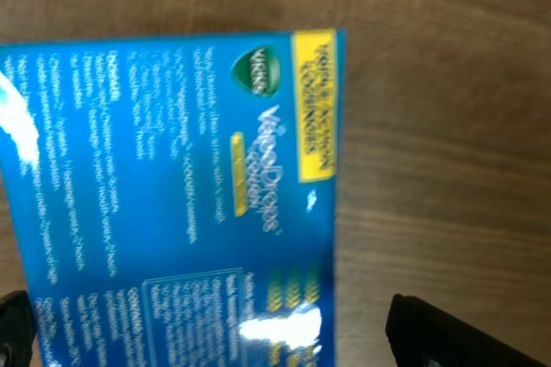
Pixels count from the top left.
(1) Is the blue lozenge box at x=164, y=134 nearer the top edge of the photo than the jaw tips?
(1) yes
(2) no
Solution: (1)
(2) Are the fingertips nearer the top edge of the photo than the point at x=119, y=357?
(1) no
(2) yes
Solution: (2)
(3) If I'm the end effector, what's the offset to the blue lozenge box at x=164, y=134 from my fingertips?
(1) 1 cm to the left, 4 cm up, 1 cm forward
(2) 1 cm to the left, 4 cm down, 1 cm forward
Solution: (1)
